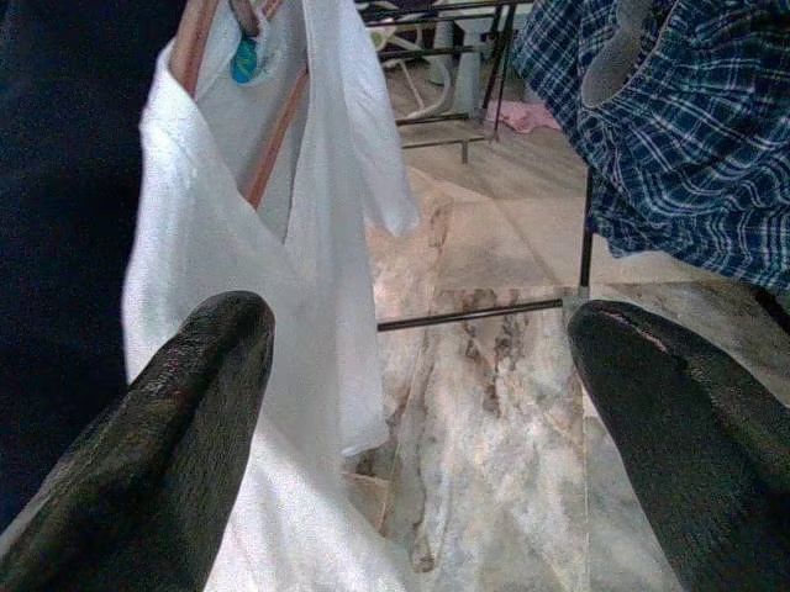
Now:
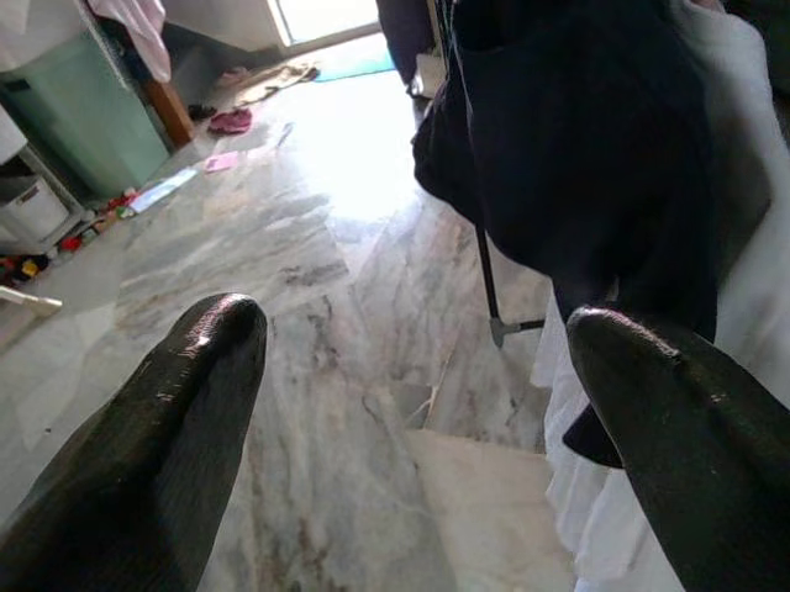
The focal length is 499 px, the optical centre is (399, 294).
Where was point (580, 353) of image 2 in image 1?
on the gripper
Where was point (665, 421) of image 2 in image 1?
on the gripper
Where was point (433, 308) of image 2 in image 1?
hidden
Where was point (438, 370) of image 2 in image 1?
hidden
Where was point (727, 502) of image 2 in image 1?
on the gripper
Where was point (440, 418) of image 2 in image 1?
hidden
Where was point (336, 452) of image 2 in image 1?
hidden
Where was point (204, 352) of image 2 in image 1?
on the gripper
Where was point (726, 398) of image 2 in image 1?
on the gripper
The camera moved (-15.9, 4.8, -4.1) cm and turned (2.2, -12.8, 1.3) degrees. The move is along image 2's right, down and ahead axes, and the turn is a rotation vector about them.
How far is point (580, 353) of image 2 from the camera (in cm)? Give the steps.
Same point in image 1: it moves with the camera, so can't triangulate
Depth by eye: about 10.1 cm
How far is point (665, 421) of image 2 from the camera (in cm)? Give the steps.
Same point in image 1: it moves with the camera, so can't triangulate
Depth by eye: about 7.4 cm
